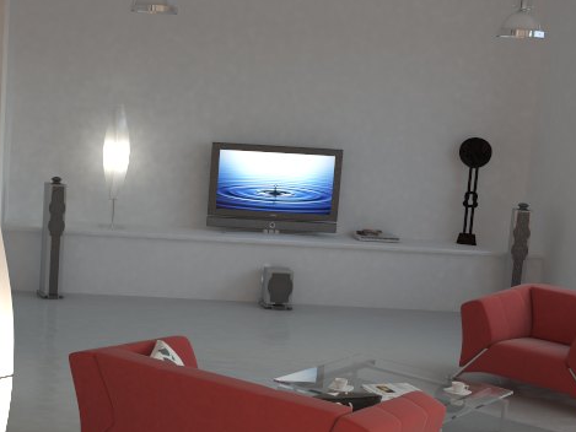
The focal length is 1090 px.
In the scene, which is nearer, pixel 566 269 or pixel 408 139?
pixel 566 269

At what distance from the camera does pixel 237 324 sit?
9971 millimetres

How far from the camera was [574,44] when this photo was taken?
36.6 feet

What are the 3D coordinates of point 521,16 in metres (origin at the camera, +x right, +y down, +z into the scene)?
(1.86, -1.61, 9.11)

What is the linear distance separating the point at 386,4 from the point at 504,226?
8.89 ft

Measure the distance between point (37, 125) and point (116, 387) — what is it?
594 cm

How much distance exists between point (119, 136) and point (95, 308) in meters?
1.82

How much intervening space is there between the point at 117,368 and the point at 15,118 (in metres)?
5.98

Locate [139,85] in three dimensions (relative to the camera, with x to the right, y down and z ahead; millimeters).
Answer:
(-1534, -1352, 11173)

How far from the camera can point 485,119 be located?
11.9 metres

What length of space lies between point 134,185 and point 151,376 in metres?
5.98

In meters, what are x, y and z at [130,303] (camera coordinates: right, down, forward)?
(-1.52, 0.85, 10.46)

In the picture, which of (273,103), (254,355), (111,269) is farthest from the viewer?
(273,103)

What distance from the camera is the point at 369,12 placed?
1151 cm

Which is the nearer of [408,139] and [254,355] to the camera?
[254,355]

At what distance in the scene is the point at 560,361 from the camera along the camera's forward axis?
8.05 meters

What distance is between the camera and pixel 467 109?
11847mm

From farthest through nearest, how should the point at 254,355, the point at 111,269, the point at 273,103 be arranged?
the point at 273,103, the point at 111,269, the point at 254,355

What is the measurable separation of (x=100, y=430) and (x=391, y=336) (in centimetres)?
467

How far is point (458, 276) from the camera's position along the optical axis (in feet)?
37.5

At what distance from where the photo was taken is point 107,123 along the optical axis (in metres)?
11.2

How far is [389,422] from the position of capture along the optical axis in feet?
16.8
